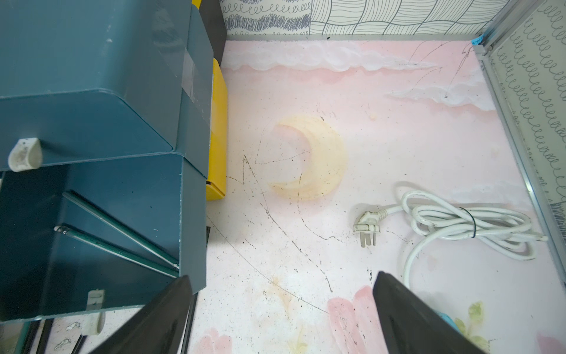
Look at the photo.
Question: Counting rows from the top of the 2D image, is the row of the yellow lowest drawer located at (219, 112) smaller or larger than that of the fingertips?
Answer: Smaller.

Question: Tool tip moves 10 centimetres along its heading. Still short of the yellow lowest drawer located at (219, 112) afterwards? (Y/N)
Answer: Y.

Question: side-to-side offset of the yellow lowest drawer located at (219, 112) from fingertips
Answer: Left: 10.0 centimetres.

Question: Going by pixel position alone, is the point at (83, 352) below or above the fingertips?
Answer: Below.

